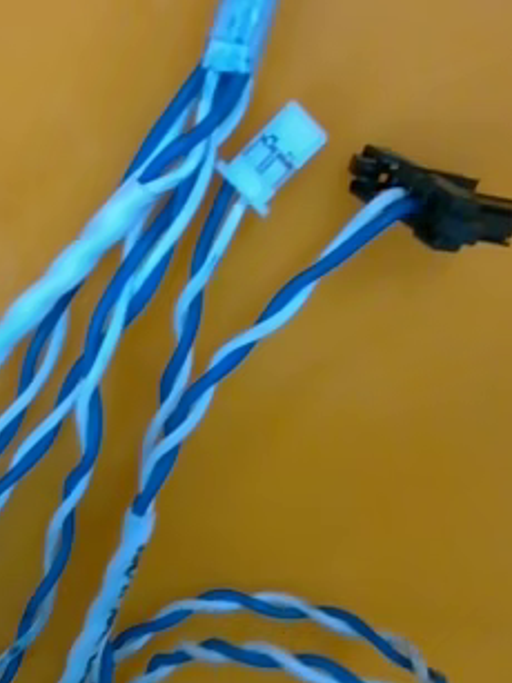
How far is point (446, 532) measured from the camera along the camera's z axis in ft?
0.30

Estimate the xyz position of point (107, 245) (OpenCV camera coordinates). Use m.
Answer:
(-0.013, -0.008, 0.075)

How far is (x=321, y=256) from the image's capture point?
8.2 centimetres

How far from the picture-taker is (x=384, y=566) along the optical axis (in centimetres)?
9.3

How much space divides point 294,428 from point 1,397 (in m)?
0.03

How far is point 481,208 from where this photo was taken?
0.253 feet

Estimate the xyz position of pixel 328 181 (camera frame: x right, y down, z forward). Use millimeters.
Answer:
(6, -14, 81)

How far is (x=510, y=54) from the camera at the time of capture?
80 mm

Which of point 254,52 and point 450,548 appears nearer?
point 254,52

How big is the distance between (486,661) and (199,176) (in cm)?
6.3

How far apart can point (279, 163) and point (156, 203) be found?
0.43 inches

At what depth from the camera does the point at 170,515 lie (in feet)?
0.29

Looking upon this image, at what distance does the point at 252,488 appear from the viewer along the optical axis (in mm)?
89

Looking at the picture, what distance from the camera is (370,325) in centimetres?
8.5

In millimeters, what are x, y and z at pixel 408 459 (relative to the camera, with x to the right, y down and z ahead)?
(15, 12, 90)

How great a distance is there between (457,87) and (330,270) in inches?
0.72

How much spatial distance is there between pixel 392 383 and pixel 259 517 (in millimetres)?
19

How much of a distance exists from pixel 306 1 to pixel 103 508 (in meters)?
0.05

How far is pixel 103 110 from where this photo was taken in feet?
0.25
